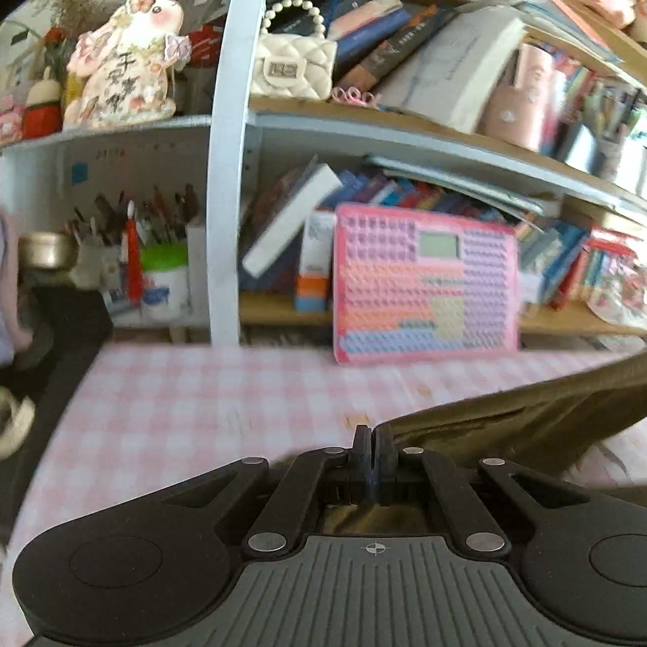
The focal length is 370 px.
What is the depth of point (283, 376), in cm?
44.8
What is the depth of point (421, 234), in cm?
50.8
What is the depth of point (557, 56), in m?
0.400
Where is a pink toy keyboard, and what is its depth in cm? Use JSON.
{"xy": [424, 286], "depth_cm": 51.7}
